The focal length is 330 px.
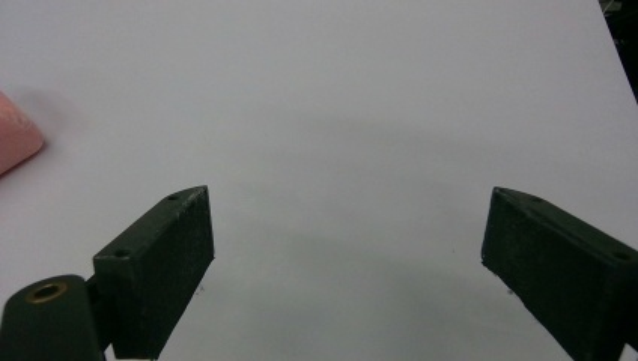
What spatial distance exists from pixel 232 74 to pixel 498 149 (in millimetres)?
148

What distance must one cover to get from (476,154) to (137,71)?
0.631 ft

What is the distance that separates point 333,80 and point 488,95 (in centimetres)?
8.5

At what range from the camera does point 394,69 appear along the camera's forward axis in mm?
190

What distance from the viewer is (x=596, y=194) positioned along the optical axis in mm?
143

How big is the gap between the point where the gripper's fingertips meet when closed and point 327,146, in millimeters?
52

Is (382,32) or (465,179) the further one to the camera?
(382,32)

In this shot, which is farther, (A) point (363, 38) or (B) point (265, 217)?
(A) point (363, 38)

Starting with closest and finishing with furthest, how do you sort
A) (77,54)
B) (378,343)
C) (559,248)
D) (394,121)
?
(559,248)
(378,343)
(394,121)
(77,54)

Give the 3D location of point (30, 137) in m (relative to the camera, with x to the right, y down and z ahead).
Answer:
(-0.133, -0.020, 0.150)

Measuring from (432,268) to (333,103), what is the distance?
9.7 cm

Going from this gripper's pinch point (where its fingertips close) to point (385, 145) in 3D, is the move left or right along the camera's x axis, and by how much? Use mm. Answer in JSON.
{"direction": "right", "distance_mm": 24}

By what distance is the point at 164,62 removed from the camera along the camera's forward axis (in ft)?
0.643

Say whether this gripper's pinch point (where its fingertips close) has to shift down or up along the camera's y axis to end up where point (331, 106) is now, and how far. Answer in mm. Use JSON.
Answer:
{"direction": "up", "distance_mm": 46}

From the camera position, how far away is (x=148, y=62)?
0.196 metres

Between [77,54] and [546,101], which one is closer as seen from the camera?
[546,101]

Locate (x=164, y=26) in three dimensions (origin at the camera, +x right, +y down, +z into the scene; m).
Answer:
(-0.103, -0.103, 0.218)

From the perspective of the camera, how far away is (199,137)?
0.163 m

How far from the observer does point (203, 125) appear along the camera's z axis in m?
0.167

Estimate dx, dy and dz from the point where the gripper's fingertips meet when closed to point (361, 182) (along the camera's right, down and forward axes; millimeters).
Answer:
(11, -5, 35)

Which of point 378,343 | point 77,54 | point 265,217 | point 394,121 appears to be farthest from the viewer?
point 77,54

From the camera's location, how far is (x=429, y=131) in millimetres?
163

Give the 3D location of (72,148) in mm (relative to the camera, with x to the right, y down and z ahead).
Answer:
(-121, -16, 160)

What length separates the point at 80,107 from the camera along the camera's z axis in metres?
0.175

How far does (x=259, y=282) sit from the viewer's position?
12.3cm

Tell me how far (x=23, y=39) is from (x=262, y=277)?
9.04 inches

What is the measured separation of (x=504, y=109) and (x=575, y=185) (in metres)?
0.051
